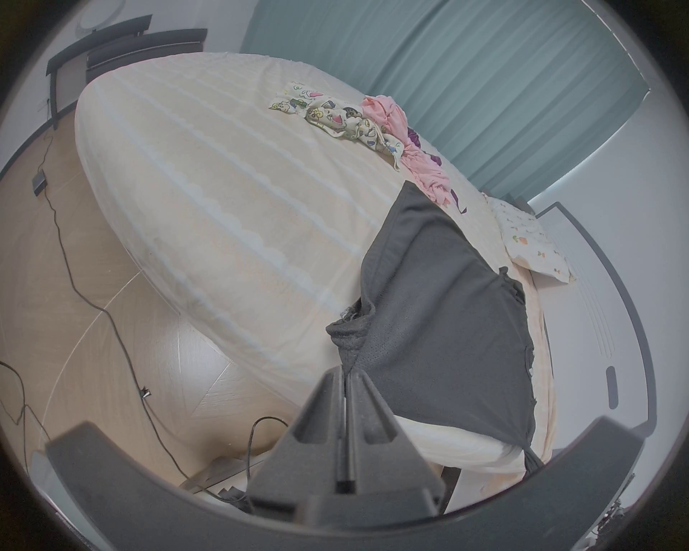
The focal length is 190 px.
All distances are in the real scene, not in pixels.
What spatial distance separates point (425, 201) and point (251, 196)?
28.5 centimetres

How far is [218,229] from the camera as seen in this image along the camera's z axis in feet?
0.50

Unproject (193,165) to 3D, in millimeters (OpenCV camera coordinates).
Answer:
(-176, -129, 161)

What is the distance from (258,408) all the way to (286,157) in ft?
1.91

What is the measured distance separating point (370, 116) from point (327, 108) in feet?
0.33

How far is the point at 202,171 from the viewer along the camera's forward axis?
164mm

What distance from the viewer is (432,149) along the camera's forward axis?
0.92 m

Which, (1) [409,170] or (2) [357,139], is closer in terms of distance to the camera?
(2) [357,139]

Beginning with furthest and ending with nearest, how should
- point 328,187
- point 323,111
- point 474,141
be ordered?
point 474,141 → point 323,111 → point 328,187

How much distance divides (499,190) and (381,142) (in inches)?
62.77

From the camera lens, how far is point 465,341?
24.0cm

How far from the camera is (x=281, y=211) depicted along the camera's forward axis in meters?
0.20

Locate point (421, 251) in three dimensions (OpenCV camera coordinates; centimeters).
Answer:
(11.5, -3.6, 26.3)

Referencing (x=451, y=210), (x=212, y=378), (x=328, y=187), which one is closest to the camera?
(x=328, y=187)

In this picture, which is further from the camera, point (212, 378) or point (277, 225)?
point (212, 378)

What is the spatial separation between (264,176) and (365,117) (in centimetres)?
32.6

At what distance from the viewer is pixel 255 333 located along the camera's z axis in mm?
149

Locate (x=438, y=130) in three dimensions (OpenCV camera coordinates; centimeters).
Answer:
(75.2, -116.8, 115.1)

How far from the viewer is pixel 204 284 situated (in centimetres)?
14.2

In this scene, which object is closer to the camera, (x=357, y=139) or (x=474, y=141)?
(x=357, y=139)

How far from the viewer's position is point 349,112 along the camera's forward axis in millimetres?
347

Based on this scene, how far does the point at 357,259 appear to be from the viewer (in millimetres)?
219

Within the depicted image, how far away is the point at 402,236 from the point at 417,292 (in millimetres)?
81
